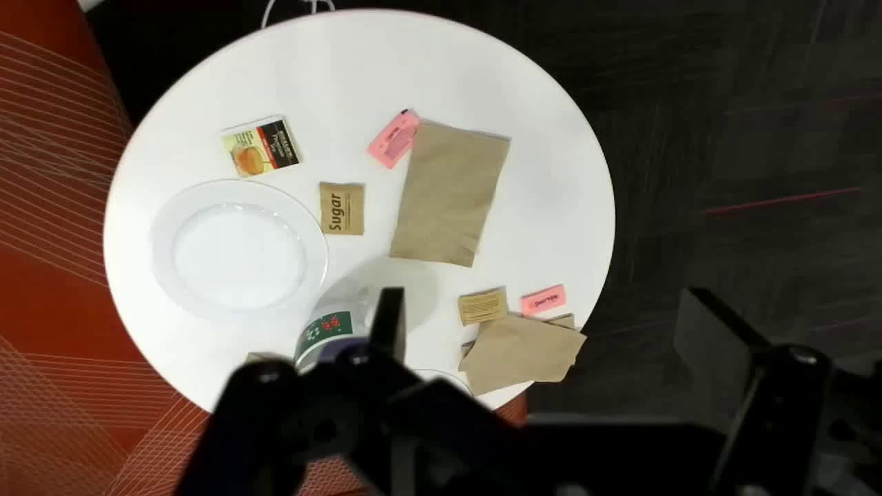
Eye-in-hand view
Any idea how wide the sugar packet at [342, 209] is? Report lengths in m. 0.05
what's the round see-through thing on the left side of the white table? It's a clear plate.
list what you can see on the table There's a clear plate, a tea packet, brown and pink packets, brown napkins and a cup-like container with a green label.
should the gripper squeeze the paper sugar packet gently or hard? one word Gently
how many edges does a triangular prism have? nine edges
